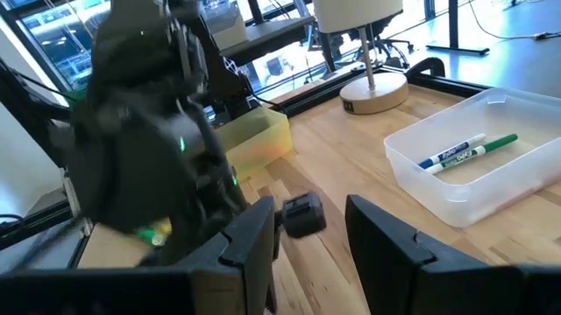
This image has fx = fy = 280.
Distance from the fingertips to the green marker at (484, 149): 35.7 centimeters.
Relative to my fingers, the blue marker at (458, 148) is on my right.
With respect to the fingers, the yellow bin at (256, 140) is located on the left.
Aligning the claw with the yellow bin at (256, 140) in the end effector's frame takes 6.5 centimeters left and 9.2 centimeters down.
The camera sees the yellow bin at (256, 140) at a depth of 50.1 centimeters.
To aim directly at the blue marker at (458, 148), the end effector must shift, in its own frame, down.
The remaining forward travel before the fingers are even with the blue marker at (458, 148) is 26.7 centimeters.
